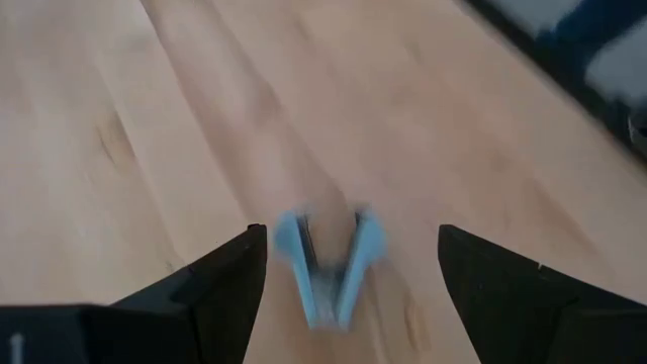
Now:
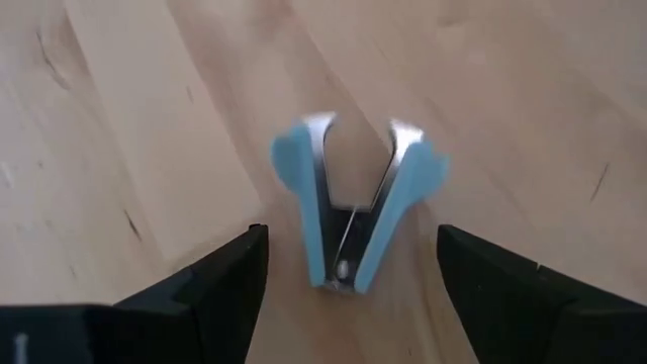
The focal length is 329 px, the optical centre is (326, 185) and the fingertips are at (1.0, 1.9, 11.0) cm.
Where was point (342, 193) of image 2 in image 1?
[325, 257]
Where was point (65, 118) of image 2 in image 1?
[118, 191]
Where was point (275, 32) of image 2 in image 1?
[266, 119]
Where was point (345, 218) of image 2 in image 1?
[326, 277]
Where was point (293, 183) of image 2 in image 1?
[288, 252]
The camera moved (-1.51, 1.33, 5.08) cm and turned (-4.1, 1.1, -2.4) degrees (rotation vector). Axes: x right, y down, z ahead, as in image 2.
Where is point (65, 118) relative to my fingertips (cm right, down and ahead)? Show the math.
Match in image 1: (118, 191)
Lens distortion: small
Corrected for the turn = (118, 191) rotated by (4.1, -1.1, 2.4) degrees = (109, 158)
Disparity in x = 109 - 65 = 44 px
Pixels from centre = 109 - 326 = -217 px
Depth = (focal length * move right - pixels from centre * move ahead) / disparity = (329 * (-1.51) - (-217) * 5.08) / 44 = (-496.79 - (-1102.36)) / 44 = 605.57 / 44 = 13.8 cm
Right of the camera = (x - centre x) * depth / focal length = (65 - 326) * 13.8 / 329 = -10.9 cm
Down from the camera = (y - centre y) * depth / focal length = (118 - 185) * 13.8 / 329 = -2.8 cm
Offset = (right, down, depth) - fingertips = (-10.9, -2.8, 13.8) - (1.0, 1.9, 11.0) = (-11.9, -4.7, 2.8) cm
Would closing now pinch that exact spot? no
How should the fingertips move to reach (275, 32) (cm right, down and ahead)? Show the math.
Match in image 1: (266, 119)
Lens distortion: small
Corrected for the turn = (266, 119) rotated by (4.1, -1.1, 2.4) degrees = (262, 91)
Disparity in y = 91 - 32 = 59 px
Pixels from centre = 91 - 185 = -94 px
Depth = (focal length * move down - pixels from centre * move ahead) / disparity = (329 * 1.33 - (-94) * 5.08) / 59 = (437.57 - (-477.52)) / 59 = 915.09 / 59 = 15.5 cm
Right of the camera = (x - centre x) * depth / focal length = (275 - 326) * 15.5 / 329 = -2.4 cm
Down from the camera = (y - centre y) * depth / focal length = (32 - 185) * 15.5 / 329 = -7.2 cm
Offset = (right, down, depth) - fingertips = (-2.4, -7.2, 15.5) - (1.0, 1.9, 11.0) = (-3.4, -9.1, 4.5) cm
Would closing now pinch that exact spot? no
